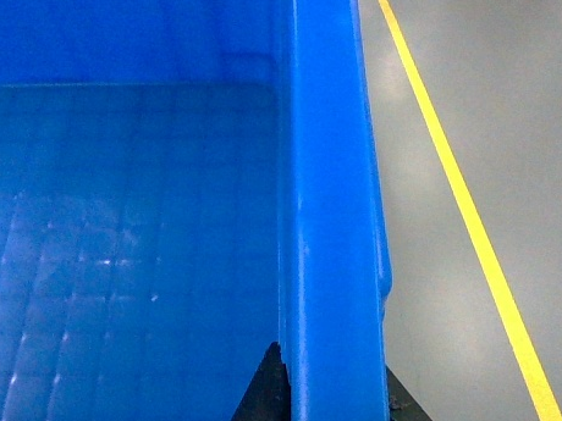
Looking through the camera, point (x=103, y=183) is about 28.2 centimeters away.
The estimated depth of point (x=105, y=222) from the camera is 27.0 centimeters.
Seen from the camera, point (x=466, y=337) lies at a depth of 126.4 centimeters.
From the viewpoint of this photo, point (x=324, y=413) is 7.4 centimeters away.
